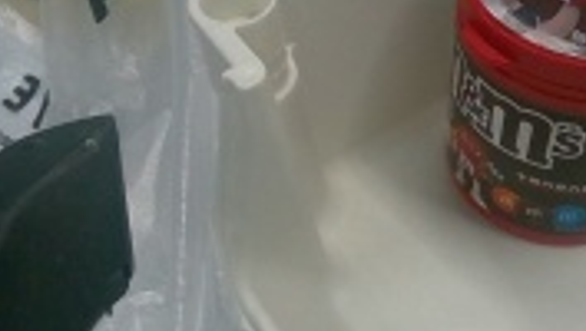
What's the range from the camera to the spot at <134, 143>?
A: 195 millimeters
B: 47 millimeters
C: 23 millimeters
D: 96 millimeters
A: 195 millimeters
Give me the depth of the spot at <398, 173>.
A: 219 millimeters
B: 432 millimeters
A: 219 millimeters
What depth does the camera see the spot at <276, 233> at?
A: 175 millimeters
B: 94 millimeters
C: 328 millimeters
A: 175 millimeters
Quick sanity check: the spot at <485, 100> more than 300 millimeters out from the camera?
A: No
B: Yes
A: No
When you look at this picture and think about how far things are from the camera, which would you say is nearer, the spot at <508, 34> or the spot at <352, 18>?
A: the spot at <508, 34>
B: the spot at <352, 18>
A: the spot at <508, 34>
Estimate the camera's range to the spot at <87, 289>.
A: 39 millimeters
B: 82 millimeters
B: 82 millimeters
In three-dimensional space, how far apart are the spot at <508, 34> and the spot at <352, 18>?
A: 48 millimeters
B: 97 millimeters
A: 48 millimeters
